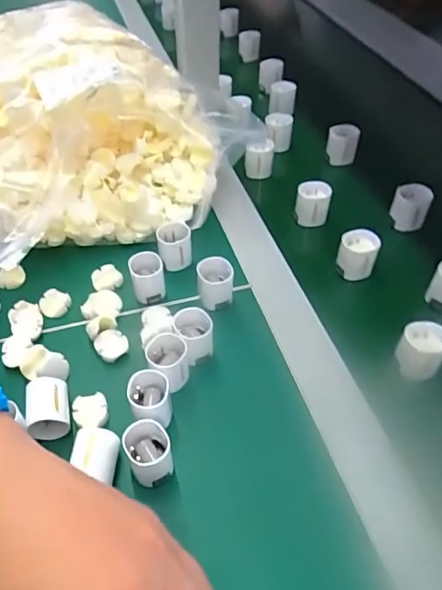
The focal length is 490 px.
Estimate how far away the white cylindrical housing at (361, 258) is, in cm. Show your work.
Edge pixels: (357, 228), (357, 281)
Real size ≈ 4.7 cm
Size in pixels = 281 - 228 = 53 px
Distance = focal length * real size / size in pixels = 490 * 4.7 / 53 = 43.5 cm
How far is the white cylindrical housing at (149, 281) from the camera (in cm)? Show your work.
Edge pixels: (142, 251), (154, 302)
Real size ≈ 4.6 cm
Size in pixels = sqrt((154 - 142)^2 + (302 - 251)^2) = 52 px
Distance = focal length * real size / size in pixels = 490 * 4.6 / 52 = 43.3 cm
